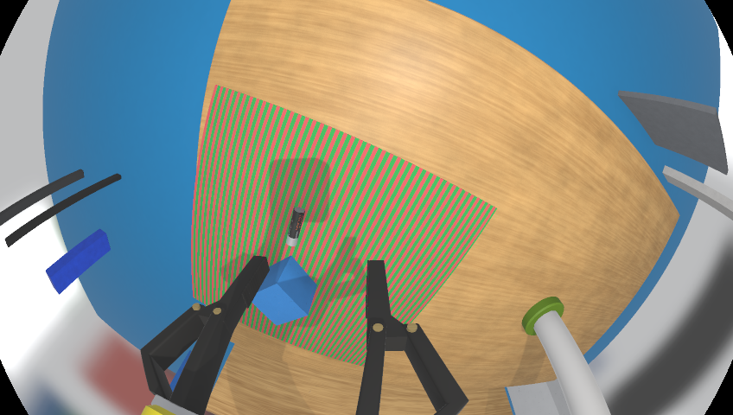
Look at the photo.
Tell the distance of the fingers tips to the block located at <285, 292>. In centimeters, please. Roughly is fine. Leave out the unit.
15
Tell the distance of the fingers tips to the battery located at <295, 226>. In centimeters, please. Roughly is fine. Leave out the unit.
14
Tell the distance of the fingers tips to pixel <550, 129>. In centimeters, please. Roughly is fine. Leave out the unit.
30
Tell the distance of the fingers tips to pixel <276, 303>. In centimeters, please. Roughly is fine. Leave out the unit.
17
